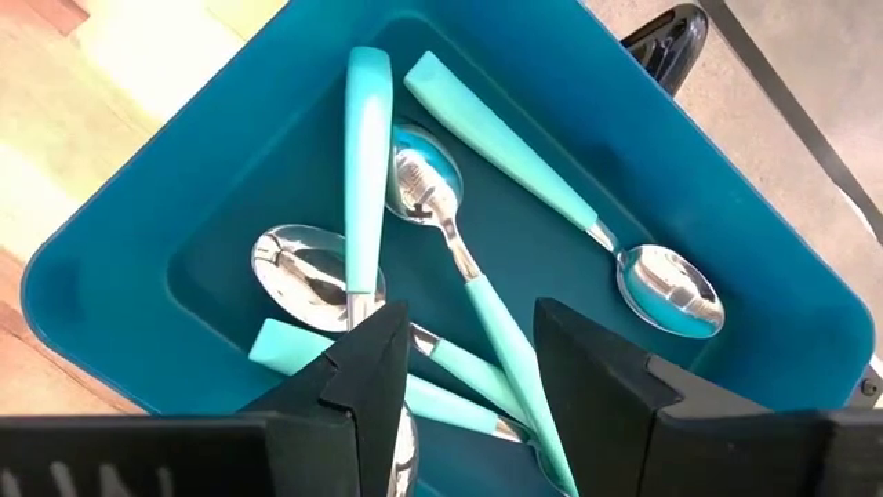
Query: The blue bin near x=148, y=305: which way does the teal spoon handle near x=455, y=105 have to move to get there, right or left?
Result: left
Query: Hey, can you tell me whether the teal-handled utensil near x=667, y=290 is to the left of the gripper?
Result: no
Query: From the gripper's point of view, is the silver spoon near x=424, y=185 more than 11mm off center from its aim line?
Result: yes
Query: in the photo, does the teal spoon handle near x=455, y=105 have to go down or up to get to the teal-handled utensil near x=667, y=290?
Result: down
